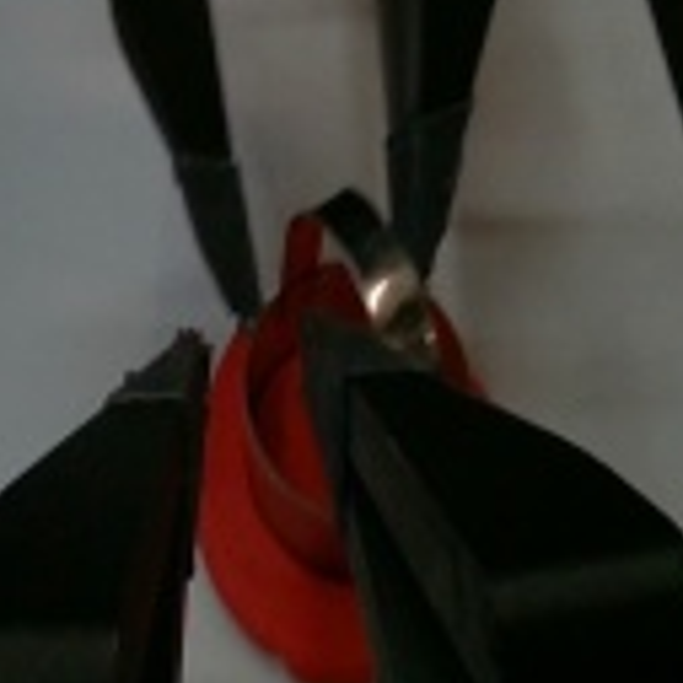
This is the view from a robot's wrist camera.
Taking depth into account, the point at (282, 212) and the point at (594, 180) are 4.0 in apart.
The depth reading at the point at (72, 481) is 3.6 in.
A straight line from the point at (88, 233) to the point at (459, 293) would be 4.7 in long.
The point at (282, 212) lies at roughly 10.8 in from the camera.
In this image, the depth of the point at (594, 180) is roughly 11.1 in.
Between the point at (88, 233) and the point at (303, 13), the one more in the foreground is the point at (88, 233).
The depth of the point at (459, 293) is 10.3 in.
